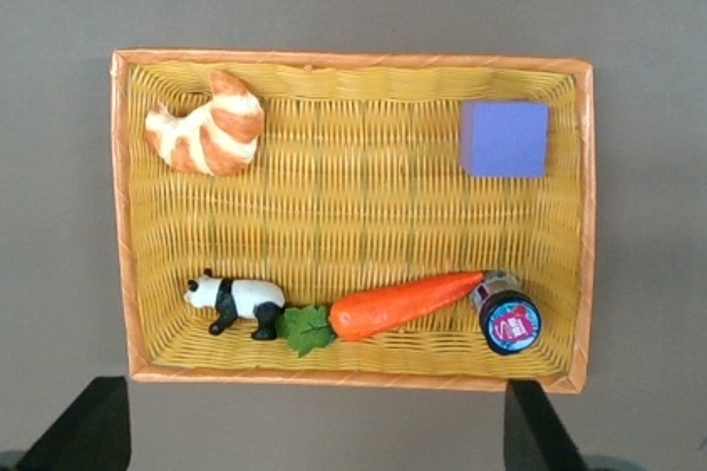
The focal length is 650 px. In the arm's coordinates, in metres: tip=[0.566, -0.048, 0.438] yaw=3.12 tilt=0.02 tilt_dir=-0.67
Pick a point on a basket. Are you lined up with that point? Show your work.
Basket: at (354, 200)
Spot straight below the gripper: (353, 203)
Gap right in the image ≈ 0.002 m
Gap up in the image ≈ 0.003 m
Image right, in the arm's axes = (cos(yaw), sin(yaw)) = (cos(3.12), sin(3.12)) = (-1.000, 0.022)
Image up, in the arm's axes = (-sin(yaw), cos(yaw)) = (-0.022, -1.000)
Move = gap right × image right + gap up × image up = 0.002 × (-1.000, 0.022) + 0.003 × (-0.022, -1.000) = (-0.002, -0.003) m
Goal = tip + move = (0.566, -0.048) + (-0.002, -0.003) = (0.564, -0.051) m
Distance to move = √((-0.002)² + (-0.003)²) = 0.004 m
Lined up (within 0.02 m)? 0.004 < 0.02, so yes
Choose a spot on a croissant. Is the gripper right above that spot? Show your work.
Croissant: at (215, 139)
Spot straight below the gripper: (353, 203)
Gap right in the image ≈ -0.113 m
Gap up in the image ≈ 0.063 m
Image right, in the arm's axes = (cos(yaw), sin(yaw)) = (cos(3.12), sin(3.12)) = (-1.000, 0.022)
Image up, in the arm's axes = (-sin(yaw), cos(yaw)) = (-0.022, -1.000)
Move = gap right × image right + gap up × image up = -0.113 × (-1.000, 0.022) + 0.063 × (-0.022, -1.000) = (0.112, -0.065) m
Goal = tip + move = (0.566, -0.048) + (0.112, -0.065) = (0.678, -0.113) m
Distance to move = √(0.112² + (-0.065)²) = 0.129 m
Lined up (within 0.02 m)? 0.129 ≥ 0.02, so no
